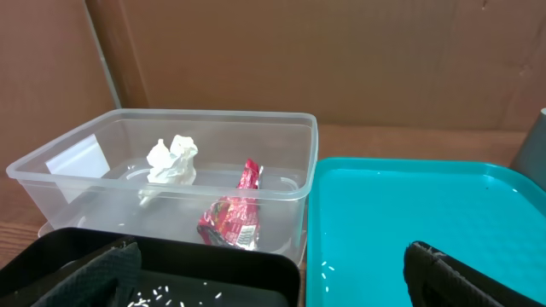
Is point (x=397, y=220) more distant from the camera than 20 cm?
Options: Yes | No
Yes

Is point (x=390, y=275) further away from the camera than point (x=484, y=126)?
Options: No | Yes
No

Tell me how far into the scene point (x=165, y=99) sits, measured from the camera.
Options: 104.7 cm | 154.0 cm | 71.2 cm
71.2 cm

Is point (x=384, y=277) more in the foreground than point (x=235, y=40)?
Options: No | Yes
Yes

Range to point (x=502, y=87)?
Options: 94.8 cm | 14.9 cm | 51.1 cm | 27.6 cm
51.1 cm

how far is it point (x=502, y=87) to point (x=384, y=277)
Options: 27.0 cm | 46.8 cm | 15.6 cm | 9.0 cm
46.8 cm

